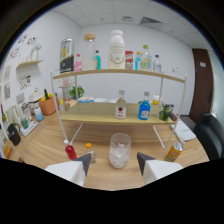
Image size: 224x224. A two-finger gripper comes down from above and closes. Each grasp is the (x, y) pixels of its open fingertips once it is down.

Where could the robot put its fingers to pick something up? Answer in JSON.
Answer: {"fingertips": [[107, 144], [133, 147]]}

